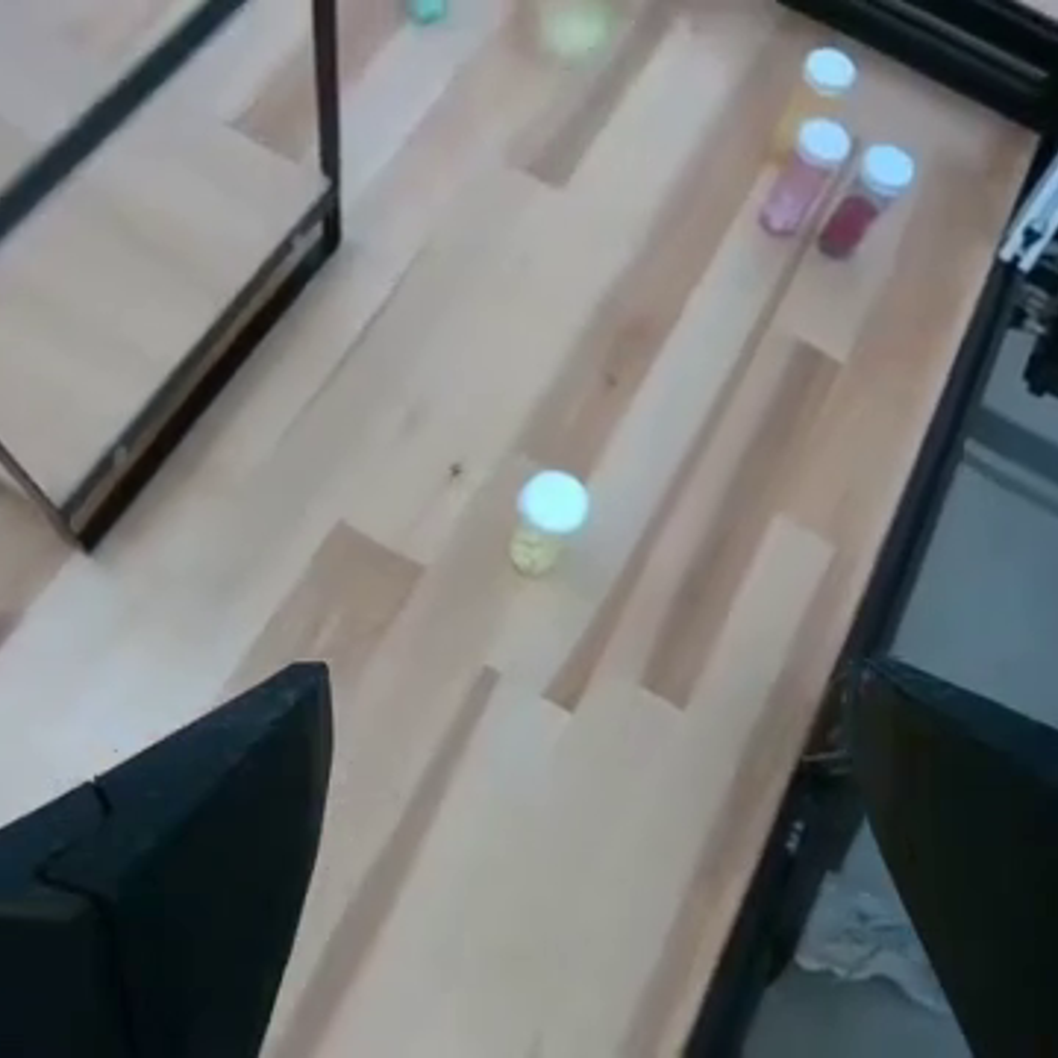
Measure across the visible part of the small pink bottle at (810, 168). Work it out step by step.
Real size ≈ 6.4 cm
Opposite edges: (778, 233), (833, 123)
Size in the image = √((833 − 778)² + (233 − 123)²) = 123 px
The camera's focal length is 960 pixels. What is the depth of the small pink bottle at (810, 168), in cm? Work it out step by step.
Distance from the camera = focal length × real size ÷ size in the image = 960 × 6.4 ÷ 123 = 50.0 cm
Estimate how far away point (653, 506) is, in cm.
45.7
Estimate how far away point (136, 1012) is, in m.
0.06
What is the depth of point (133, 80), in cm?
28.1
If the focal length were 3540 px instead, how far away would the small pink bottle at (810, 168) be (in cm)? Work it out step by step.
Distance from the camera = focal length × real size ÷ size in the image = 3540 × 6.4 ÷ 123 = 184.2 cm
